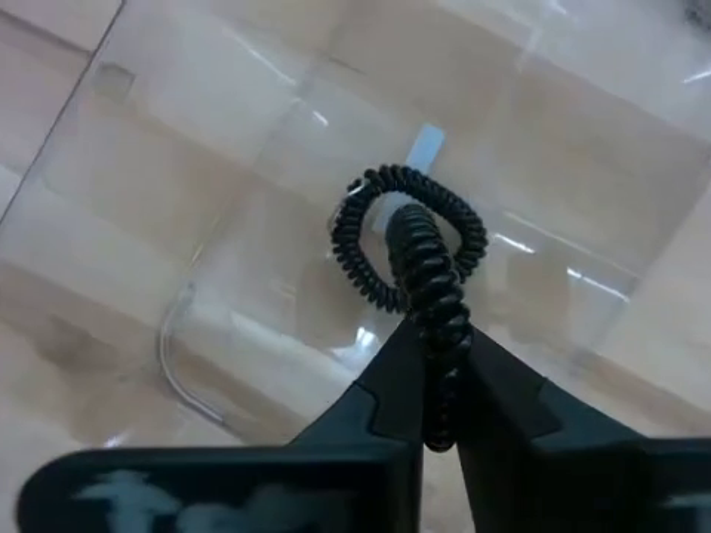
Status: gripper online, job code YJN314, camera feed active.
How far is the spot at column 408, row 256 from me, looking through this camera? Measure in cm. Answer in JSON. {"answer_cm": 10.4}
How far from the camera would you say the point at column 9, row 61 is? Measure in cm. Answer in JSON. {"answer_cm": 20.2}
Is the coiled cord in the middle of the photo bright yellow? No, the coiled cord is black.
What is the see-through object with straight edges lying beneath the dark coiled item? A clear plastic container
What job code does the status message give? YJN314
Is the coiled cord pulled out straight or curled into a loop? Part of it is curled into a loop.
